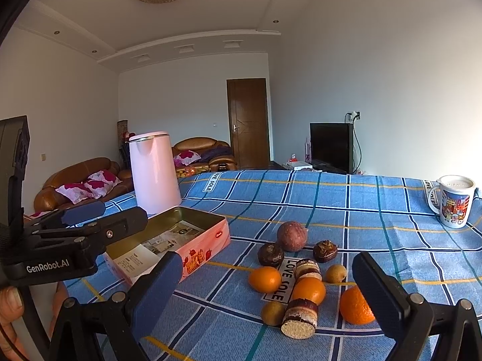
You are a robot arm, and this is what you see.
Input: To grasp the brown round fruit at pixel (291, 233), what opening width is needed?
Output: Probably around 4.6 centimeters.
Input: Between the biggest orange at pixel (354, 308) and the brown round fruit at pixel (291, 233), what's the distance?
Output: ~15.4 centimeters
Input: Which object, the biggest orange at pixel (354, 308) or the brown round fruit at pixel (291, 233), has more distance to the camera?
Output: Looks like the brown round fruit.
